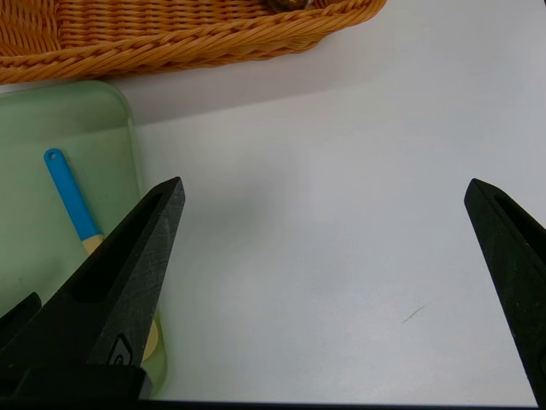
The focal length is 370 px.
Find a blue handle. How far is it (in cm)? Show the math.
Location: (57, 165)
Endpoints: (49, 149), (90, 236)
Apparent size = √((90 − 49)² + (236 − 149)²) = 96 px
Physical size ≈ 8.0 cm
Distance = focal length × physical size / apparent size = 370 × 8.0 / 96 = 30.8 cm
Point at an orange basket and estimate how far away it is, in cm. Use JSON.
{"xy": [14, 40], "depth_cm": 27.1}
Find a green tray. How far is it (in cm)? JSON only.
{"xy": [4, 251], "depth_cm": 29.6}
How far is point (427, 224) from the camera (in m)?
0.323
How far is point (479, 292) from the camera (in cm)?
31.5
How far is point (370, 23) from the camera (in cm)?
35.2
